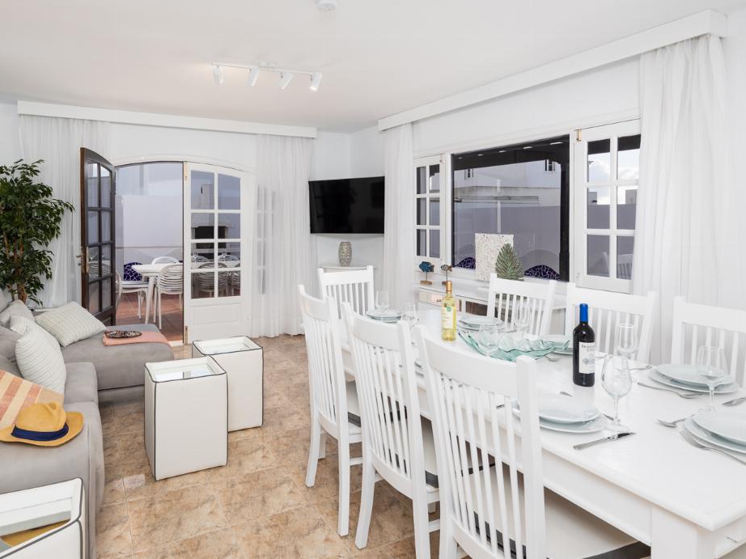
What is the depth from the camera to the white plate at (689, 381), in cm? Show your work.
Edge pixels: (650, 370), (739, 388)
Physical size across the line of sight ~ 33.2 cm
Size in pixels = sqrt((739 - 650)**2 + (388 - 370)**2) = 91 px
Focal length ~ 500 px
Distance = focal length * physical size / size in pixels = 500 * 33.2 / 91 = 182.4 cm
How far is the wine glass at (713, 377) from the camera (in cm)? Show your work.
Edge pixels: (700, 347), (716, 407)
Physical size across the line of sight ~ 22.0 cm
Size in pixels = sqrt((716 - 700)**2 + (407 - 347)**2) = 62 px
Distance = focal length * physical size / size in pixels = 500 * 22.0 / 62 = 177.4 cm
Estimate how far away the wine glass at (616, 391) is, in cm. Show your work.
Edge pixels: (617, 354), (617, 425)
Physical size across the line of sight ~ 21.0 cm
Size in pixels = 425 - 354 = 71 px
Distance = focal length * physical size / size in pixels = 500 * 21.0 / 71 = 147.9 cm
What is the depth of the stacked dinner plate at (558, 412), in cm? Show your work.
Edge pixels: (511, 409), (606, 419)
Physical size across the line of sight ~ 28.6 cm
Size in pixels = sqrt((606 - 511)**2 + (419 - 409)**2) = 96 px
Distance = focal length * physical size / size in pixels = 500 * 28.6 / 96 = 149.0 cm
